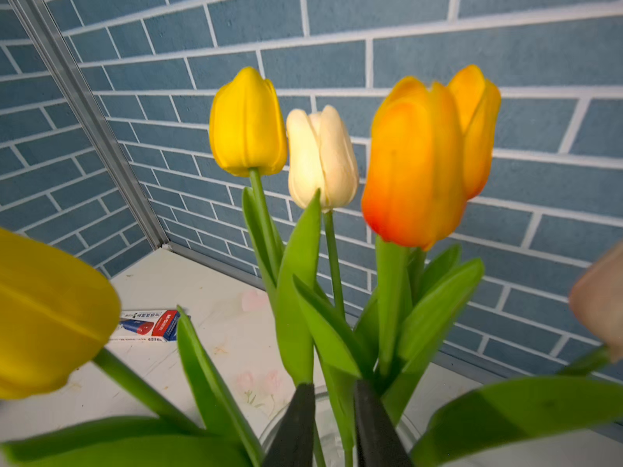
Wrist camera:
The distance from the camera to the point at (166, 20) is 33.2 centimetres.
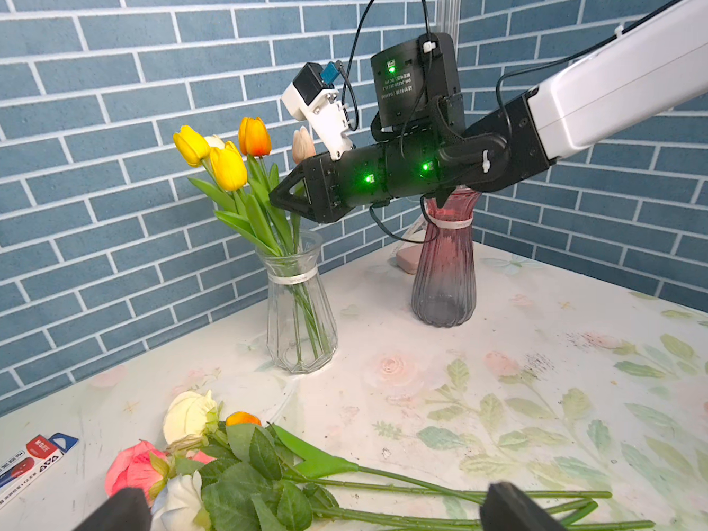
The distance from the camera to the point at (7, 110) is 40.2 centimetres.
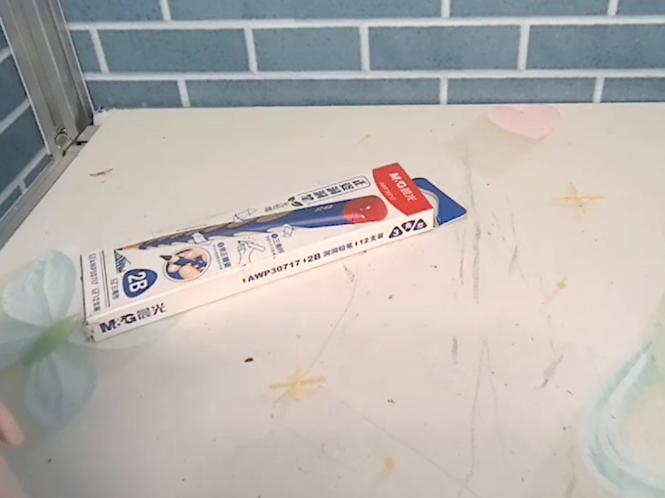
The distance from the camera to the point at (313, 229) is 33.9 centimetres.
